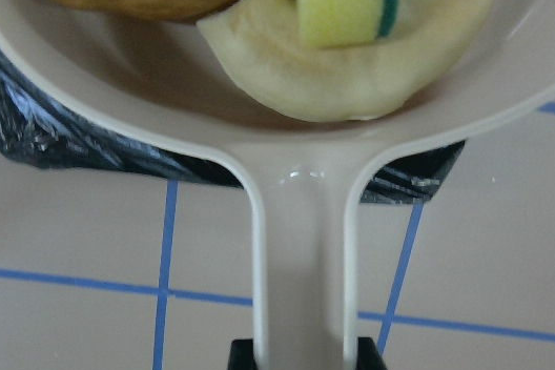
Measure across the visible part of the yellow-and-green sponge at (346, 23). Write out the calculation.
Physical size ≈ 3.6 cm
Edge pixels: (299, 23), (395, 23)
Apparent size = 395 − 299 = 96 px
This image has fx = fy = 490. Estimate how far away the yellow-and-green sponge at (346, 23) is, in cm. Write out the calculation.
Distance from the camera = focal length × physical size ÷ apparent size = 490 × 3.6 ÷ 96 = 18.4 cm
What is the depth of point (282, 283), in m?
0.157
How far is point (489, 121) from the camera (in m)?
0.156
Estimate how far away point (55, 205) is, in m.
0.452
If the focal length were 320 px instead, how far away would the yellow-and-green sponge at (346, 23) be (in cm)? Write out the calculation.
Distance from the camera = focal length × physical size ÷ apparent size = 320 × 3.6 ÷ 96 = 12.0 cm
